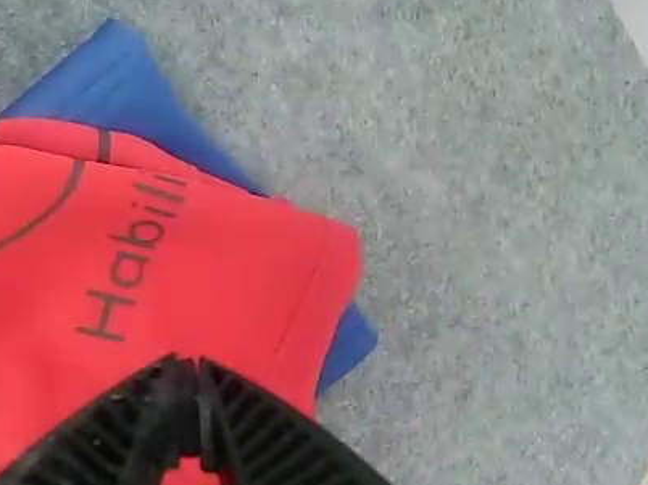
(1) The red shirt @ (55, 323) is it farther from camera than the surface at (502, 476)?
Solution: no
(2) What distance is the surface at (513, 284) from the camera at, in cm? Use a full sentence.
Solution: The image puts the surface at (513, 284) at a depth of 39.8cm.
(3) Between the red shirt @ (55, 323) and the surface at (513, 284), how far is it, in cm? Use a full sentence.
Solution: The Euclidean distance from the surface at (513, 284) to the red shirt @ (55, 323) measures 24.8cm.
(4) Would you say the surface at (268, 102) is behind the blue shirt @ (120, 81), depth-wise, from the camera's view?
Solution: yes
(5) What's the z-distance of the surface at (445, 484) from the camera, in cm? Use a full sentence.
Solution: Along the camera's viewing axis, the surface at (445, 484) is 38.5cm out.
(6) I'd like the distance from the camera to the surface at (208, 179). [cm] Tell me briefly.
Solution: The surface at (208, 179) sits 26.2cm from the camera.
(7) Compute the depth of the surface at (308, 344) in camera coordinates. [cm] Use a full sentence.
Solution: Seen from the camera, the surface at (308, 344) lies at a depth of 28.7cm.
